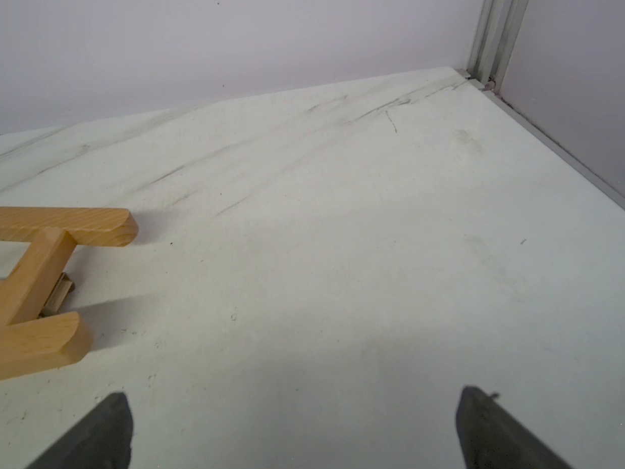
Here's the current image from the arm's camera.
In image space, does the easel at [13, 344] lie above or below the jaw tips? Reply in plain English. In the picture, the easel at [13, 344] is above the jaw tips.
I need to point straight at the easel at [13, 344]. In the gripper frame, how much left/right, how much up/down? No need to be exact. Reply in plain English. To center the easel at [13, 344] on the tool axis, the gripper moves 12 cm to the left and 3 cm down.
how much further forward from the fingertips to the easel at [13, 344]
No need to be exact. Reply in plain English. The axial distance from the jaws to the easel at [13, 344] is 5 cm.
